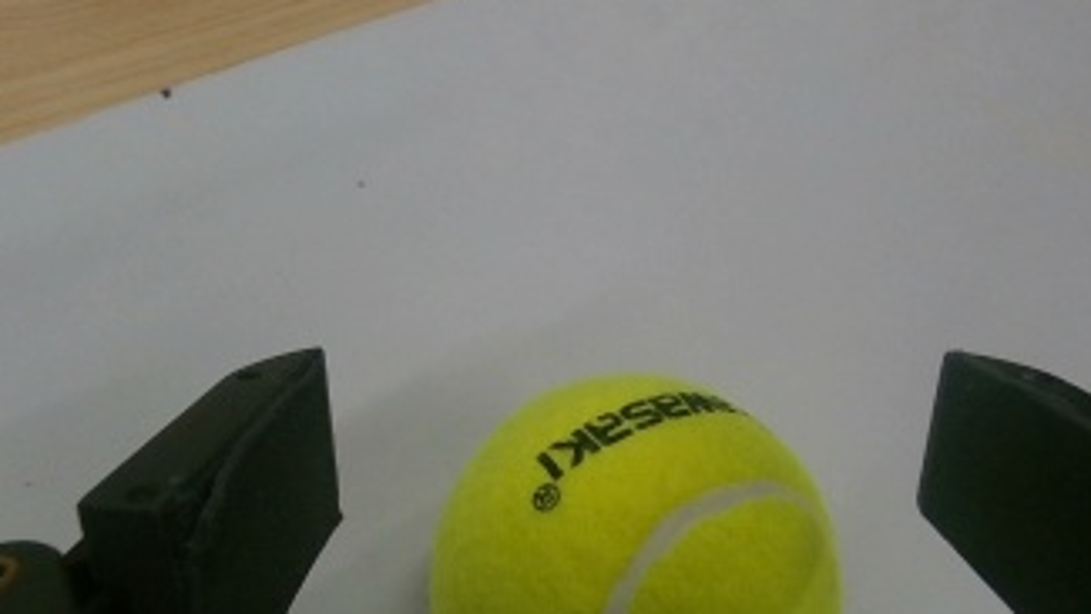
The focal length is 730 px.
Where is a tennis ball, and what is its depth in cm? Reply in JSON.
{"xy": [636, 578], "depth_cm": 9.4}
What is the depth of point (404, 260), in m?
0.186
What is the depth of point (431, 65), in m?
0.220
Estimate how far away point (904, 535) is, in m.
0.181
